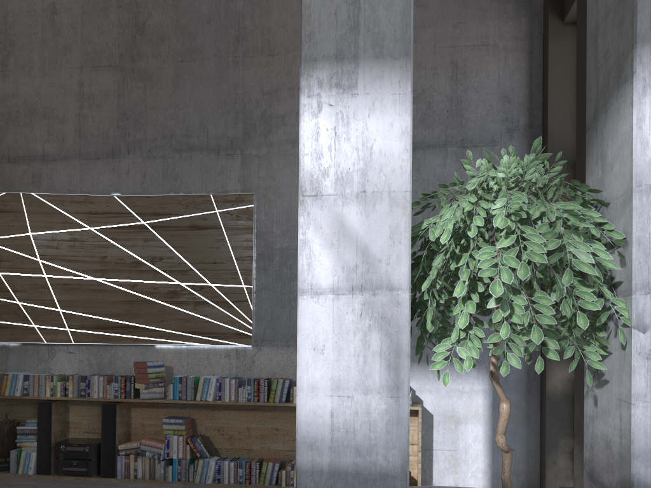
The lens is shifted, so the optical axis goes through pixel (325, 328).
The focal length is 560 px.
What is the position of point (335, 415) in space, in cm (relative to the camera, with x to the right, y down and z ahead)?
(4, 31, 200)

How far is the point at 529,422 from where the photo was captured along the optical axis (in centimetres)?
518

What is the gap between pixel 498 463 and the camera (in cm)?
522

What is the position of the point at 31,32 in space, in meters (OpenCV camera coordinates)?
(-3.10, -3.11, 5.88)

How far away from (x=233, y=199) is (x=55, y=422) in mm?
2867

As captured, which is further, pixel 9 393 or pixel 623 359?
pixel 9 393

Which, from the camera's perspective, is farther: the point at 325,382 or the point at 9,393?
the point at 9,393

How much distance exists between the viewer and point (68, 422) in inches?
227

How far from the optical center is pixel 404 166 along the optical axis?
1.98 m

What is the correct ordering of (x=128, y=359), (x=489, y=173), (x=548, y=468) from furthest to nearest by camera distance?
(x=128, y=359) → (x=548, y=468) → (x=489, y=173)

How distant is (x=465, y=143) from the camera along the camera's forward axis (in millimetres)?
5282

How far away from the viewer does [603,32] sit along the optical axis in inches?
85.4

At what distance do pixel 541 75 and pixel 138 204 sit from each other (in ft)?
13.4

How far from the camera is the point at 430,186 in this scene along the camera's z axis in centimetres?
532

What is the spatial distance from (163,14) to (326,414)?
17.6ft

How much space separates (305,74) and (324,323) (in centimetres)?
91

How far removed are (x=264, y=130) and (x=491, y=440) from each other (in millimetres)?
3726

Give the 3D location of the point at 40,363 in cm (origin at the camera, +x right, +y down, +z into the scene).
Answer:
(-298, 37, 583)

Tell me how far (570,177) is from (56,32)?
538 cm

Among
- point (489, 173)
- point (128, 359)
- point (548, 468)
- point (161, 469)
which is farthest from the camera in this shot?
point (128, 359)

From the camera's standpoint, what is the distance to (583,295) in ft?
6.13

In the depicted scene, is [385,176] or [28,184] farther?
[28,184]

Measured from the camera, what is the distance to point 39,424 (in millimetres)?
5529
